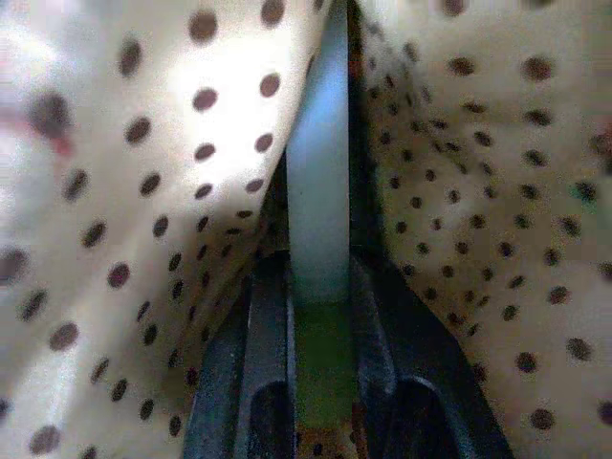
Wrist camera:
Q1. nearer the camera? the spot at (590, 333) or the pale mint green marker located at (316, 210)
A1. The spot at (590, 333) sits closer.

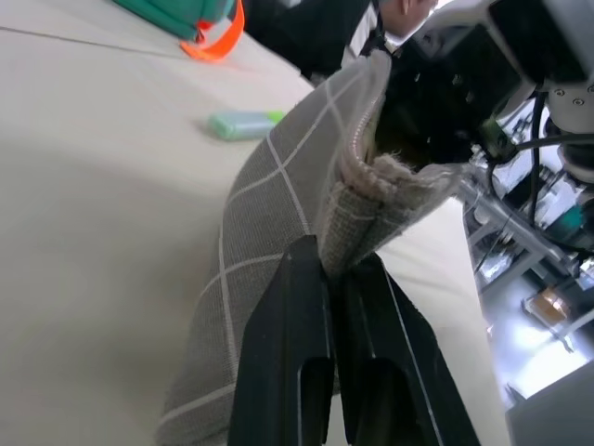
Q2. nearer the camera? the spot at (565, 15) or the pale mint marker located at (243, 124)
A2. The spot at (565, 15) sits closer.

